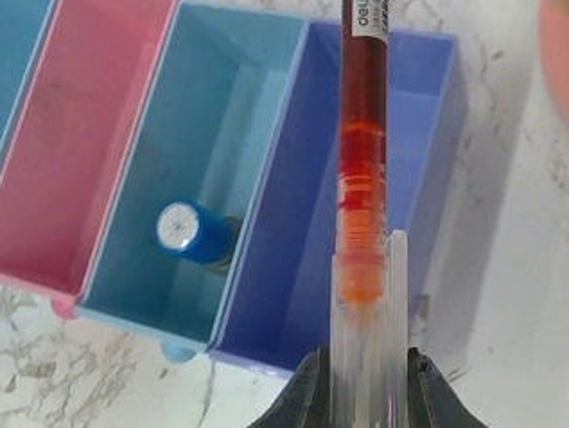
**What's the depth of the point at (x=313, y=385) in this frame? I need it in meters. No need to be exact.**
About 0.12 m.

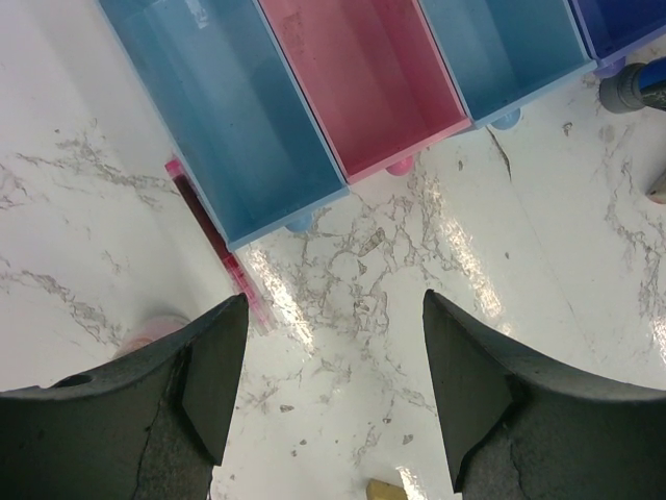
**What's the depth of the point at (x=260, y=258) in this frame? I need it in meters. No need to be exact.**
About 0.30 m.

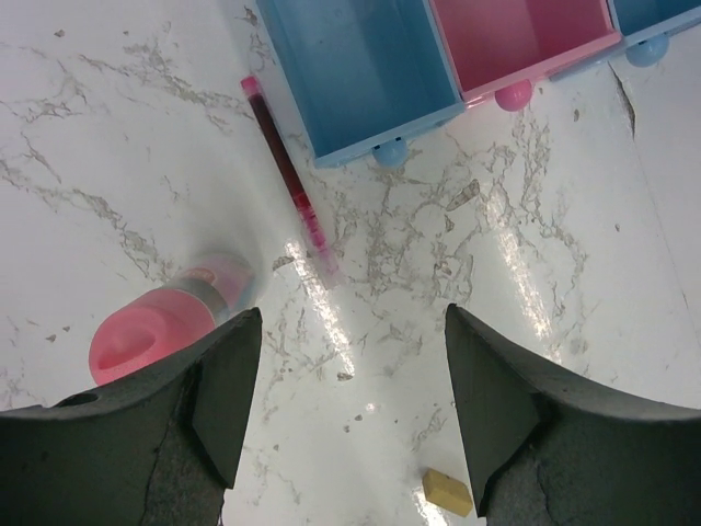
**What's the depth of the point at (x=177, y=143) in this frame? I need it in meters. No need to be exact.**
About 0.27 m.

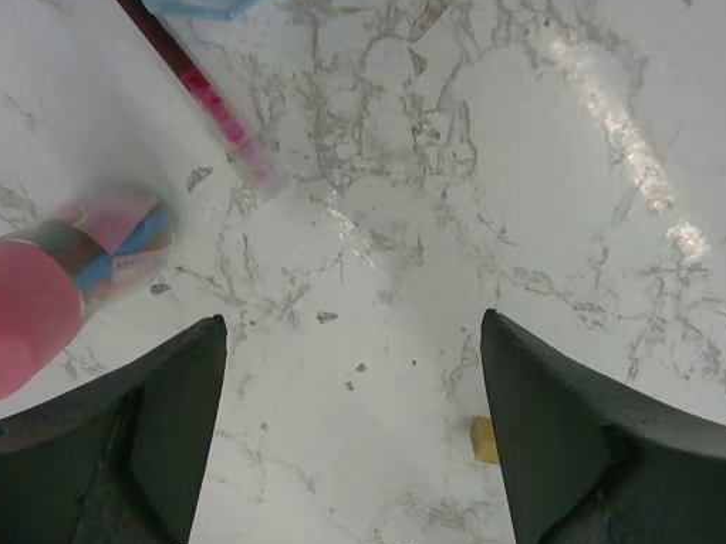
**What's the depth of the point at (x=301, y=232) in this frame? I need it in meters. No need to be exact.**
About 0.27 m.

